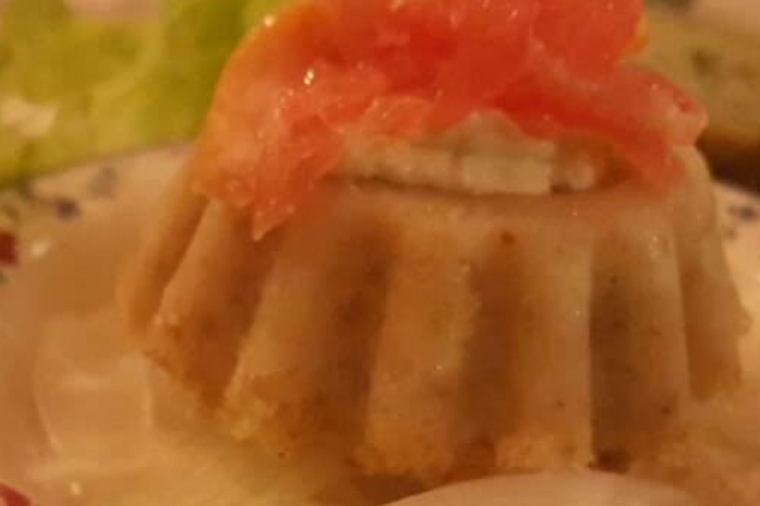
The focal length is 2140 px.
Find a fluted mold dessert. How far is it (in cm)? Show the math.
Position in the image: (449, 219)
Edges: (154, 357), (696, 108)
Apparent size = √((696 - 154)² + (357 - 108)²) = 596 px
Real size ≈ 8.1 cm
Distance = focal length × real size / apparent size = 2140 × 8.1 / 596 = 29.1 cm
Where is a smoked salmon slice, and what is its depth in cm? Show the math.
Position in the image: (446, 60)
Edges: (211, 111), (639, 20)
Apparent size = √((639 - 211)² + (111 - 20)²) = 438 px
Real size ≈ 6.0 cm
Distance = focal length × real size / apparent size = 2140 × 6.0 / 438 = 29.3 cm
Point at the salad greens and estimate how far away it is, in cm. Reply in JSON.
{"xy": [93, 75], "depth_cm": 40.5}
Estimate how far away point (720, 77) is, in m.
0.412
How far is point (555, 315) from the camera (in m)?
0.288
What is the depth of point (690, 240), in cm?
30.2
